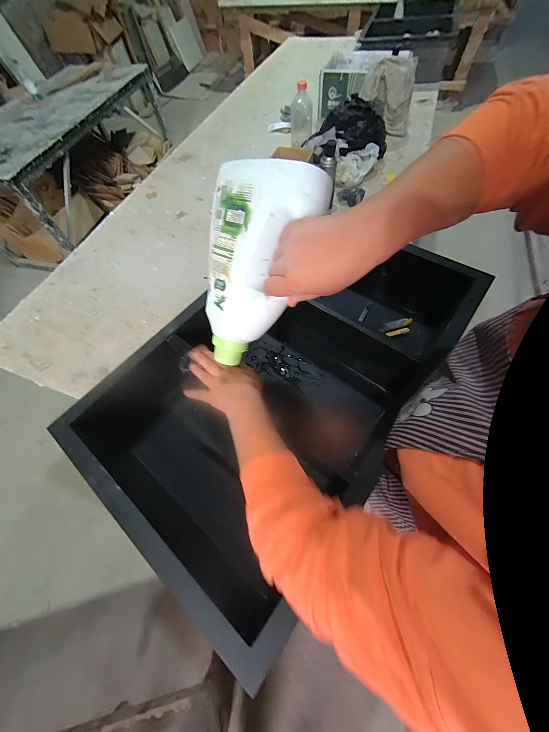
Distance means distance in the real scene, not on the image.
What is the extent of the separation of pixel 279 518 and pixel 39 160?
2.156 metres

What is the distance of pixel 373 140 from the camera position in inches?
40.38

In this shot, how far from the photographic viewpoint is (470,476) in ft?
0.648

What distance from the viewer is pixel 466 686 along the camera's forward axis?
0.409ft

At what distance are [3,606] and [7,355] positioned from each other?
1091mm

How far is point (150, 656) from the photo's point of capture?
1.034m

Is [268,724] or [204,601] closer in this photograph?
[204,601]

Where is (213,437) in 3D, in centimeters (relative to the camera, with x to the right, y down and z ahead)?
(-15.1, 17.9, 61.3)

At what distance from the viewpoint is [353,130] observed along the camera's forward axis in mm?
997

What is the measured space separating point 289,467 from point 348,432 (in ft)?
1.000

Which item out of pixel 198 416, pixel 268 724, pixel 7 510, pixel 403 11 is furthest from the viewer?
pixel 403 11

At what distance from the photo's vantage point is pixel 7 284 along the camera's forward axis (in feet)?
5.914

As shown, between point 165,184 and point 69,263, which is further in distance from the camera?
point 165,184

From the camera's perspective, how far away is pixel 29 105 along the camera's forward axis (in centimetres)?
168.8

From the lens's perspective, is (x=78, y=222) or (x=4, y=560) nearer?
(x=4, y=560)

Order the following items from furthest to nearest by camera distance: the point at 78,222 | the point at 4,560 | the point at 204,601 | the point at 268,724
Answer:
1. the point at 78,222
2. the point at 4,560
3. the point at 268,724
4. the point at 204,601

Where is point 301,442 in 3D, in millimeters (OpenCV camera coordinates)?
(64, 183, 584)

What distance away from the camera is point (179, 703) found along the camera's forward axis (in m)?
0.790

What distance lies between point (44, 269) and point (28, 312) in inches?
58.57

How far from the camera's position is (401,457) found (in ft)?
0.891

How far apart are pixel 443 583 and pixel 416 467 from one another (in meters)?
0.099

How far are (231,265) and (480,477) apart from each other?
346 mm

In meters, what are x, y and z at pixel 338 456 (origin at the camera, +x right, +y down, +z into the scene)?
(0.144, 0.205, 0.553)
